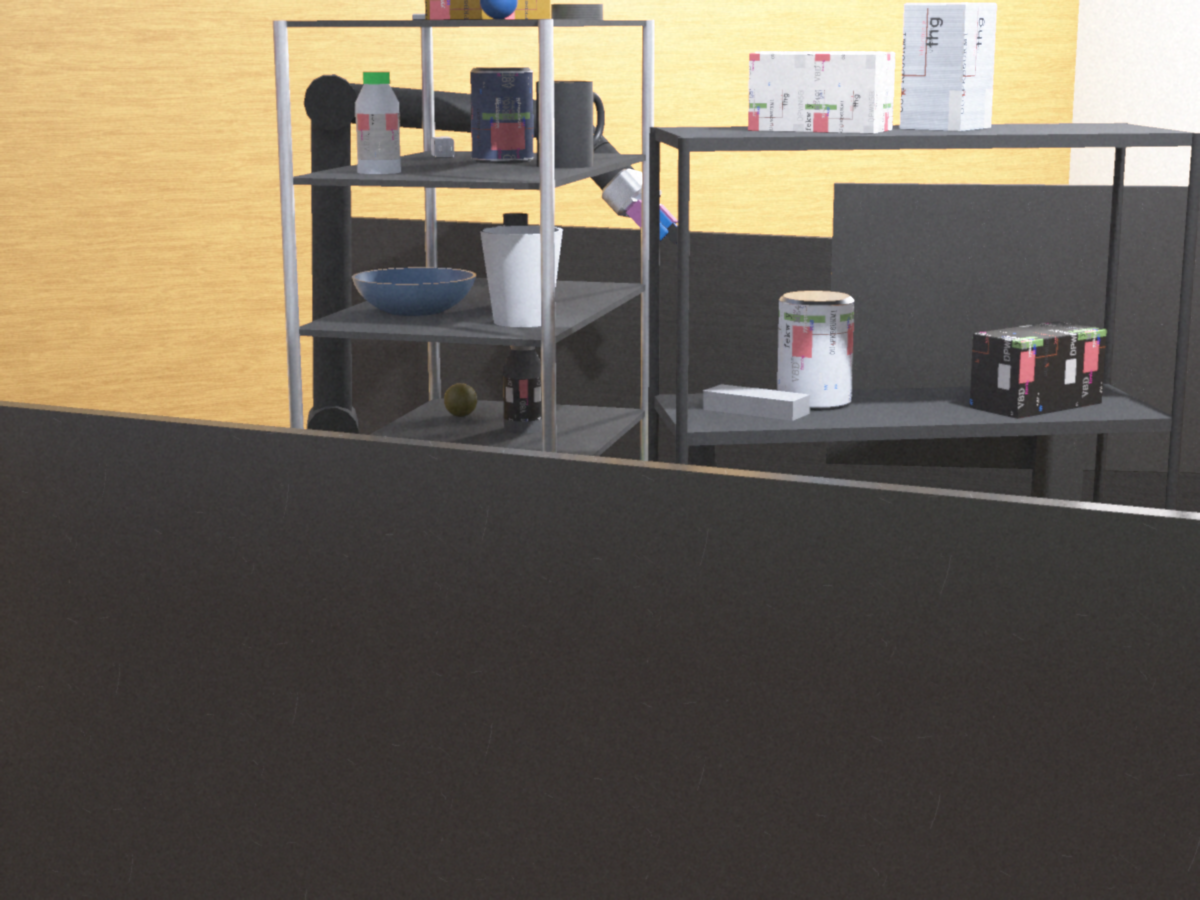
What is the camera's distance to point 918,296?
2.099 metres

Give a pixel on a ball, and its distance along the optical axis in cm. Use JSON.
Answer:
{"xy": [460, 400], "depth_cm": 227.2}

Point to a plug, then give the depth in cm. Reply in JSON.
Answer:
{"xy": [442, 147], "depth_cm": 220.9}

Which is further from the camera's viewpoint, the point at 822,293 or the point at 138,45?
the point at 138,45

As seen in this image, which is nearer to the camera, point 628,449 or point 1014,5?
point 628,449

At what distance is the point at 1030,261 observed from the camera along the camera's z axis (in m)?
2.074

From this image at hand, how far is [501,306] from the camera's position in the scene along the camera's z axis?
1.975 m

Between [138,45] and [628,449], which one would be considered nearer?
[628,449]

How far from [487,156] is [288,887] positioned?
86.2 centimetres

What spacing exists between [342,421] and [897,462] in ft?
2.503

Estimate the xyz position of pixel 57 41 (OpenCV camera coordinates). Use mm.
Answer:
(-1286, -968, 4257)

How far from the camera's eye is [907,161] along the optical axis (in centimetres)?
535.3

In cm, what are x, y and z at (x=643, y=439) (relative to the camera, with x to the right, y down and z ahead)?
(5.7, -1.4, 234.1)

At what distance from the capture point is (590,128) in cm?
205.1

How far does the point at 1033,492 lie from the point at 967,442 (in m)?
0.096

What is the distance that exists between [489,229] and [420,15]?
342mm

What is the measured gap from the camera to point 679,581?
157.2cm

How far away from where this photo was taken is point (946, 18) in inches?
66.69

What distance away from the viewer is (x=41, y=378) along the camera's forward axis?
4404 mm
